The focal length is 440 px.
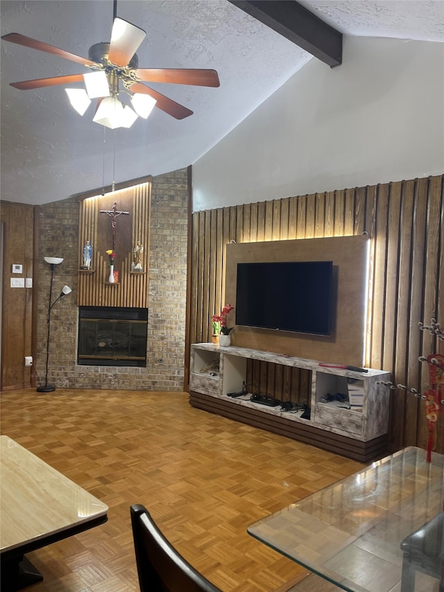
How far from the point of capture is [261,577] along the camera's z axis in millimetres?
2100

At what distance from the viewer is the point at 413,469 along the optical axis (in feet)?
7.00

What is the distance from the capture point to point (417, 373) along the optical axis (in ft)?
11.9

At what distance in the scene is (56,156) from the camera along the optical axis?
4648 mm

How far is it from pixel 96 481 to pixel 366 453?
2143 millimetres

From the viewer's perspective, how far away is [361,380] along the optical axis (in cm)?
364

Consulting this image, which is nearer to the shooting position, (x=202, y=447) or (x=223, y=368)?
(x=202, y=447)

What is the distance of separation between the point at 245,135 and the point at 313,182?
3.99ft

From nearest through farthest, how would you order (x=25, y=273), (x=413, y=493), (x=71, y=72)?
(x=413, y=493) < (x=71, y=72) < (x=25, y=273)

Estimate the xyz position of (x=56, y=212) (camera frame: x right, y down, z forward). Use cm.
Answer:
(-224, -112, 589)

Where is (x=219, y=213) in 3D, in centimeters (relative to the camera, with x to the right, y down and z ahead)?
(-3, -103, 546)

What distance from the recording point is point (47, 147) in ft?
14.6

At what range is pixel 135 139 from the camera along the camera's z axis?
4699 mm

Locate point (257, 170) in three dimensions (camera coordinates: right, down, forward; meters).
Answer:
(0.41, -1.45, 5.02)

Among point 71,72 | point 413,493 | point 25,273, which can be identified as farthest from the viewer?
point 25,273

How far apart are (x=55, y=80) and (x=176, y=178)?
325 cm

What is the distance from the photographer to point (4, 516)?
1642 millimetres

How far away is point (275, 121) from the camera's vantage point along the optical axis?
4840 millimetres

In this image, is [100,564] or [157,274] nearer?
[100,564]

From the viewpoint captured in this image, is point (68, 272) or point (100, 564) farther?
point (68, 272)

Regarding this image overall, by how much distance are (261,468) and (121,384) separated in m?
3.00

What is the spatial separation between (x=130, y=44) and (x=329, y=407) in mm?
3114

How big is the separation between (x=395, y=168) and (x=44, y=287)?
4.53 metres
